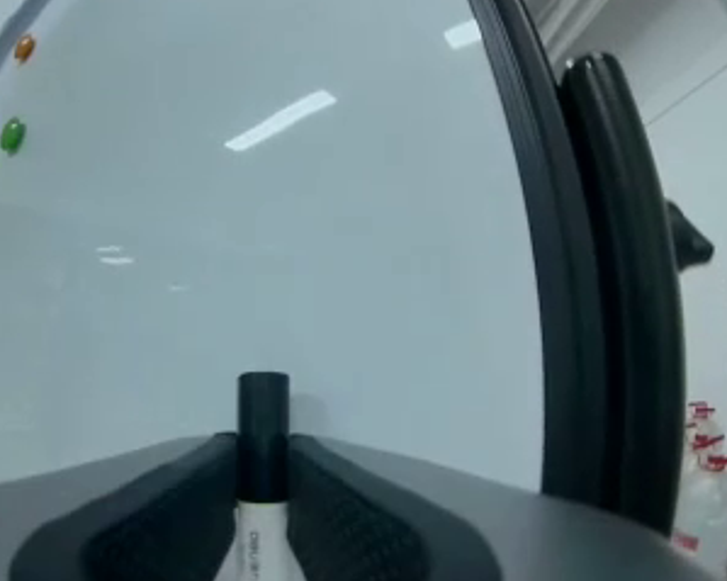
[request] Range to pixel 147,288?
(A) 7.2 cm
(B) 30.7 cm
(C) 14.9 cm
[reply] (C) 14.9 cm
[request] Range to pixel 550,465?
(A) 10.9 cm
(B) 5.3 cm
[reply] (A) 10.9 cm
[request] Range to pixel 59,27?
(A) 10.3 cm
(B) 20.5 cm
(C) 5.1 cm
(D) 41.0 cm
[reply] (B) 20.5 cm
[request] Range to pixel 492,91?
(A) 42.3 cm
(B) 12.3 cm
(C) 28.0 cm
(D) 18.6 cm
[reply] (B) 12.3 cm
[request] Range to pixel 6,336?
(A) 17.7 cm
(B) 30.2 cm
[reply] (A) 17.7 cm
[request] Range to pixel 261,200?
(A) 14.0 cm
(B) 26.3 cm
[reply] (A) 14.0 cm
